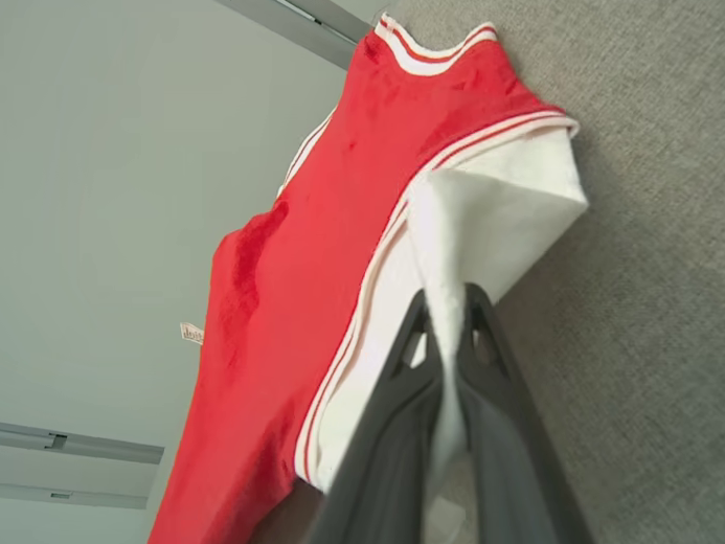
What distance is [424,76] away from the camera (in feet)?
0.788

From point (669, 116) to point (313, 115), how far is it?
0.642m

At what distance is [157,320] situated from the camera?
91.5cm

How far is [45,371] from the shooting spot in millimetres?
953

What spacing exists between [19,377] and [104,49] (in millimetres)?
602

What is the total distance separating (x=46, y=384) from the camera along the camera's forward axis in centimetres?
96.9

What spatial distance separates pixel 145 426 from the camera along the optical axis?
1.073 meters

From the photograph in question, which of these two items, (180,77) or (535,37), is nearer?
(535,37)

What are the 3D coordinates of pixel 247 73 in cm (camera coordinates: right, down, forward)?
(-14.7, -25.8, 68.4)

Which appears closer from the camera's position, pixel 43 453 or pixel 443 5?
pixel 443 5

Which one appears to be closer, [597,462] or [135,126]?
[597,462]

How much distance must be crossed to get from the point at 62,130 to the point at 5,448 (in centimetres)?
67.2

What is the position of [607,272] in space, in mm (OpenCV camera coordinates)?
(68, 0, 135)

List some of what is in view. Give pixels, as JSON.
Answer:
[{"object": "white sleeve", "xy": [496, 199]}]

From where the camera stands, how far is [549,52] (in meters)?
0.178

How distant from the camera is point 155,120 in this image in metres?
0.709

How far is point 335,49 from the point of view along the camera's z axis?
0.674 metres

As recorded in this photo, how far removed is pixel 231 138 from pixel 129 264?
26.8cm
